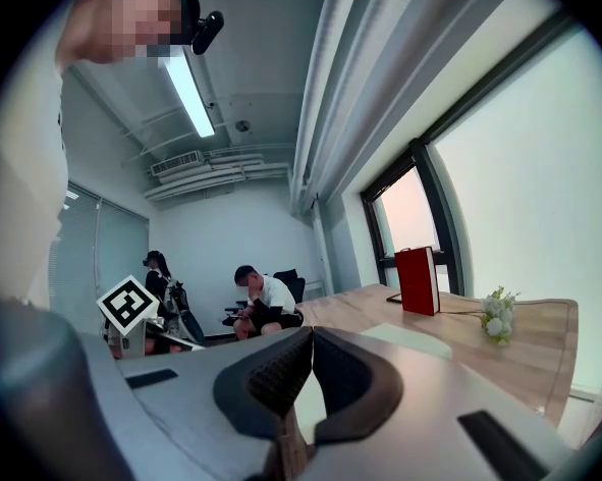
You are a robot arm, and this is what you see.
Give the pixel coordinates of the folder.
(406, 338)

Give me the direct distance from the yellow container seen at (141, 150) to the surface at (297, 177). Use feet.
Yellow container not visible.

